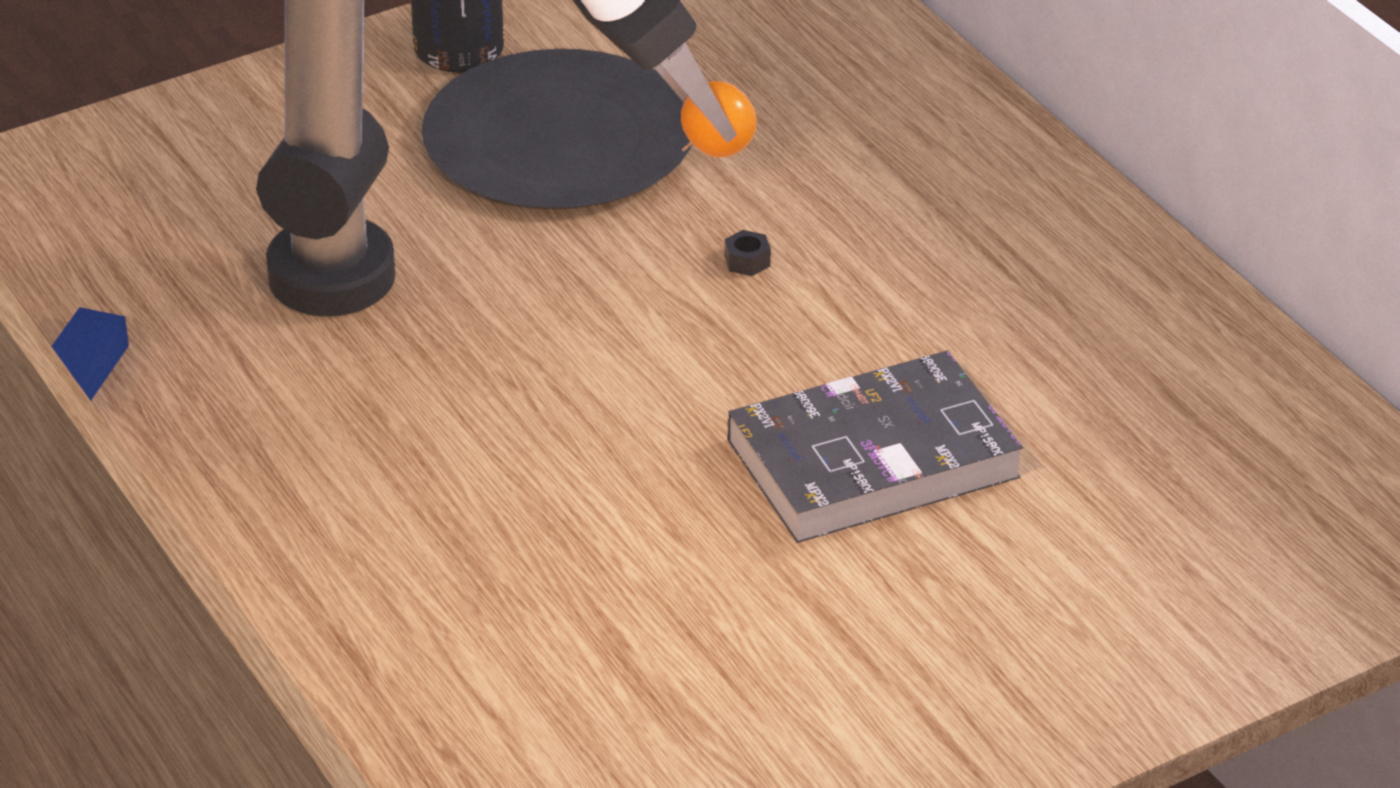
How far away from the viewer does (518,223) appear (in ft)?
10.569

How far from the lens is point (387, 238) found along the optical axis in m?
3.145

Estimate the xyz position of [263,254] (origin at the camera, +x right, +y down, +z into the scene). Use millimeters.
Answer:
(-397, -127, 3184)

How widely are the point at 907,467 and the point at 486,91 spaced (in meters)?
0.691

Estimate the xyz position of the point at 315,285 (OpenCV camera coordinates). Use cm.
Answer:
(-34.0, -9.6, 309.3)

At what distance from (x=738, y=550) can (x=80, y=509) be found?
1.905ft

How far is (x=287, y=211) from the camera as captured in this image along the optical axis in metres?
3.056

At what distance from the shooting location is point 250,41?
4.528 meters

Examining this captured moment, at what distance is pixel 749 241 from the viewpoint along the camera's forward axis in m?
3.178

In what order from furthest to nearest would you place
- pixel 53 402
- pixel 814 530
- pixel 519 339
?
pixel 519 339 > pixel 814 530 > pixel 53 402

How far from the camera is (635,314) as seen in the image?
10.230 ft

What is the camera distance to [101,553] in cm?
255.1

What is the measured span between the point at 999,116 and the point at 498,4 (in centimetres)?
49.6

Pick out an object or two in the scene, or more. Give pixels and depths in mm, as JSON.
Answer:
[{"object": "plate", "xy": [556, 128], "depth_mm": 3330}]

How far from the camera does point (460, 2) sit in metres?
3.351

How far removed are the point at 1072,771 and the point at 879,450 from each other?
366 millimetres

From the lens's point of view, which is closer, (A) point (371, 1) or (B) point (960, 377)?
(B) point (960, 377)

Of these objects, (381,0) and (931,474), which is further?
(381,0)
